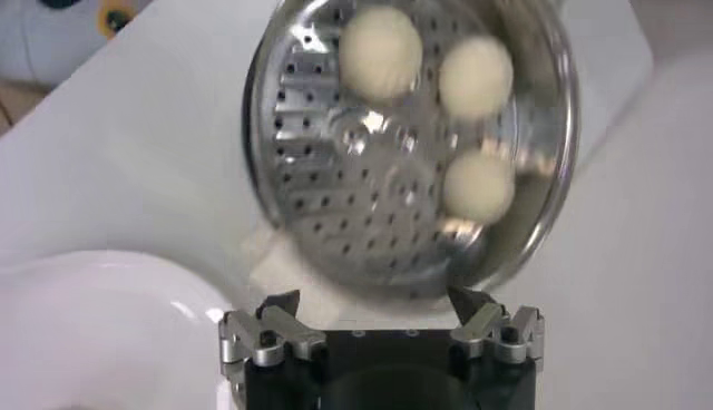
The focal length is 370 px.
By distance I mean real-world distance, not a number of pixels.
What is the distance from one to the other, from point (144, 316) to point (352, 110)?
333mm

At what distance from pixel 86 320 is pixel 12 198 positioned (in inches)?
5.71

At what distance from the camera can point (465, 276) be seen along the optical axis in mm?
350

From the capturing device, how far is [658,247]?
472 mm

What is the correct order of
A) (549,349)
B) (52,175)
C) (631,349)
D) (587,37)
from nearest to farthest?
(52,175) → (631,349) → (549,349) → (587,37)

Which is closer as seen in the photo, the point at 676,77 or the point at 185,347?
the point at 185,347

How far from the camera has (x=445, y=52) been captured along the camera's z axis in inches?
14.12

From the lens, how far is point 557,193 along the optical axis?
34.8 centimetres

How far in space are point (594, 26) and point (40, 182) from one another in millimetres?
821

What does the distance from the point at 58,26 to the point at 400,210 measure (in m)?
0.878

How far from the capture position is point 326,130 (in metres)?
0.326

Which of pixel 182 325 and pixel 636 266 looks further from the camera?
pixel 636 266

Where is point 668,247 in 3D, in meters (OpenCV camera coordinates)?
(0.396, 0.046, 0.464)

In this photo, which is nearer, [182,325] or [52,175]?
[52,175]

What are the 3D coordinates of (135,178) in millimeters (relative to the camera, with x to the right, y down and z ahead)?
(-250, -37, 406)

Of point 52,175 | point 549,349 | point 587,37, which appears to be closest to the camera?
point 52,175

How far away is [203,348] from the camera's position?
444 millimetres

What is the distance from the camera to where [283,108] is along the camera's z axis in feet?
1.014

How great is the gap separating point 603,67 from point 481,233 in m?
0.481

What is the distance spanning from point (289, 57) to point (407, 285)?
0.231m

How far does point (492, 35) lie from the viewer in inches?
14.40

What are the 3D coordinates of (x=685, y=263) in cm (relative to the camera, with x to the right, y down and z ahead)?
(39.5, 6.2, 43.9)

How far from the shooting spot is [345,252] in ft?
1.147
